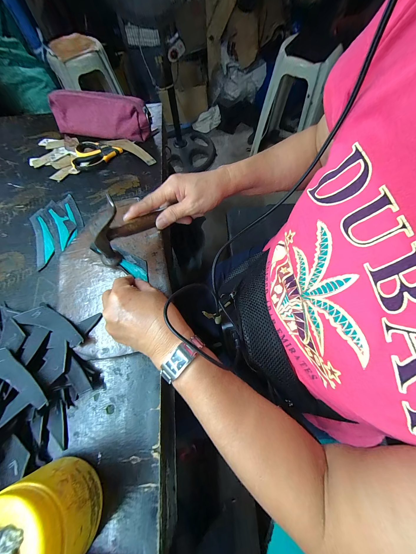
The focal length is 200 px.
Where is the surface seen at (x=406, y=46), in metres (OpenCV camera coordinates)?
(0.136, -0.158, 0.140)

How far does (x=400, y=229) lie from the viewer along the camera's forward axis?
13.9 centimetres

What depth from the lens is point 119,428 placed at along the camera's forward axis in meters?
0.260

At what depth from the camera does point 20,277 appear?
1.168 feet

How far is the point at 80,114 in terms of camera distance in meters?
0.450

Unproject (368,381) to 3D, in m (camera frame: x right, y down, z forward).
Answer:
(0.115, 0.075, 0.146)

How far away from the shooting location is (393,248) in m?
0.142

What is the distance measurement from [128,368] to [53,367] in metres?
0.092

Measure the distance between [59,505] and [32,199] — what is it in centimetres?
48.8

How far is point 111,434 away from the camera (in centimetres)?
25.7

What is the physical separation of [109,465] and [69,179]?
0.510m

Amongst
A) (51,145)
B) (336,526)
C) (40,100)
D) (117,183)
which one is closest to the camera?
(336,526)

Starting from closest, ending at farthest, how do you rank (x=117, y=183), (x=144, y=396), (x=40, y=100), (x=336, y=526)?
(x=336, y=526) → (x=144, y=396) → (x=117, y=183) → (x=40, y=100)

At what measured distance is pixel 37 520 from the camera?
0.539 ft

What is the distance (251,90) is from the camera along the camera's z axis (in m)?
1.429

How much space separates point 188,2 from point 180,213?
159.0 cm

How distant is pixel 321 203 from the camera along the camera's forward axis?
0.621 ft

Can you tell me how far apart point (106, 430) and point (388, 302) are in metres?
0.331

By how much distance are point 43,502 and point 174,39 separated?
1.434 meters

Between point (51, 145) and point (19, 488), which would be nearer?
point (19, 488)

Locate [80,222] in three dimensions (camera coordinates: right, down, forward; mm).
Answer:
(-242, -103, 391)

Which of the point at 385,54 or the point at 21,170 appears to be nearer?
the point at 385,54

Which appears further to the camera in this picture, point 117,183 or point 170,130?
point 170,130
